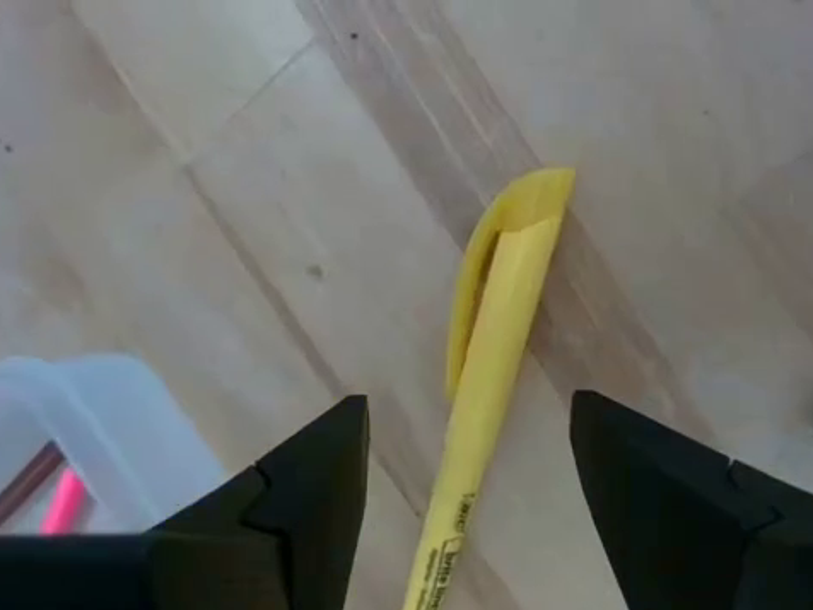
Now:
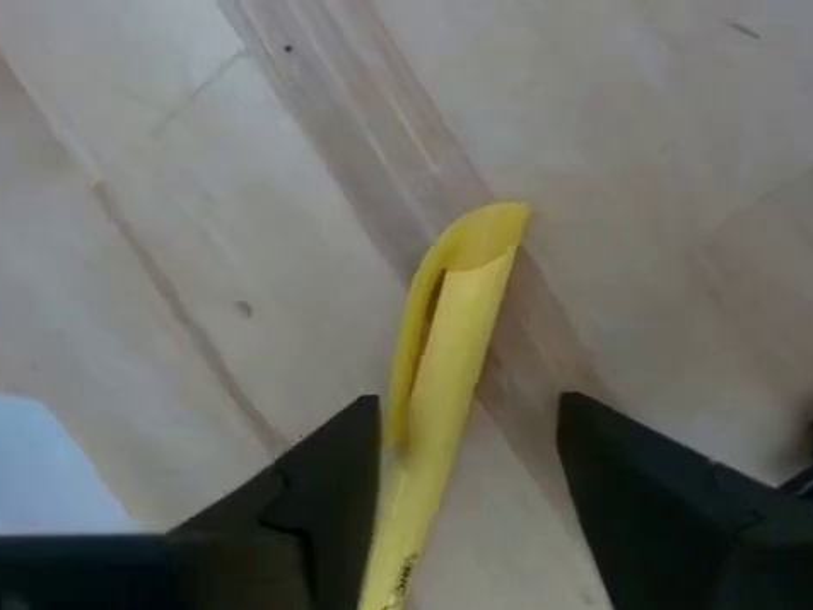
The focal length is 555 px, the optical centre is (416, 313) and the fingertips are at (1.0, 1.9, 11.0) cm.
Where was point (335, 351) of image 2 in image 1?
[396, 307]
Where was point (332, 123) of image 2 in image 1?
[391, 102]
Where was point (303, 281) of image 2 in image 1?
[367, 246]
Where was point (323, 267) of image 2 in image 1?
[386, 233]
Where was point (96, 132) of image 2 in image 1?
[185, 119]
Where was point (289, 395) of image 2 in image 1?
[357, 350]
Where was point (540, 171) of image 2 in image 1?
[582, 137]
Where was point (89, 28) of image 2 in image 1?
[179, 28]
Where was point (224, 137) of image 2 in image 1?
[298, 117]
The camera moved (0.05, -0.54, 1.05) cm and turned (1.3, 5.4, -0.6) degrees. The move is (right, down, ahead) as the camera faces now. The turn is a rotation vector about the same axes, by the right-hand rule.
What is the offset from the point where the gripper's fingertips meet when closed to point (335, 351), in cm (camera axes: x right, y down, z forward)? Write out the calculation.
Same point in image 1: (396, 307)
Lens distortion: small
Without the rotation = (396, 307) rotated by (-1.3, -5.4, 0.6) degrees = (343, 319)
Disparity in y = 319 − 351 = -32 px
Pixels from centre = 319 − 313 = 6 px
Depth = (focal length × move down − pixels from centre × move ahead) / disparity = (555 × (-0.54) − 6 × 1.05) / (-32) = (-299.7 − 6.3) / (-32) = -306 / (-32) = 9.6 cm
Right of the camera = (x − centre x) × depth / focal length = (335 − 416) × 9.6 / 555 = -1.4 cm
Down from the camera = (y − centre y) × depth / focal length = (351 − 313) × 9.6 / 555 = 0.7 cm
Offset = (right, down, depth) − fingertips = (-1.4, 0.7, 9.6) − (1.0, 1.9, 11.0) = (-2.4, -1.2, -1.4) cm
Would closing now pinch that exact spot? maybe
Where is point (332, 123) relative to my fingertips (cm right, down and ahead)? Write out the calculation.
Same point in image 1: (391, 102)
Lens distortion: small
Without the rotation = (391, 102) rotated by (-1.3, -5.4, 0.6) degrees = (341, 114)
Disparity in x = 341 − 332 = 9 px, too small to triangulate
Depth ≈ 9.8 cm
Right of the camera = (x − centre x) × depth / focal length = (332 − 416) × 9.8 / 555 = -1.5 cm
Down from the camera = (y − centre y) × depth / focal length = (123 − 313) × 9.8 / 555 = -3.4 cm
Offset = (right, down, depth) − fingertips = (-1.5, -3.4, 9.8) − (1.0, 1.9, 11.0) = (-2.5, -5.3, -1.2) cm
Would closing now pinch that exact spot? no
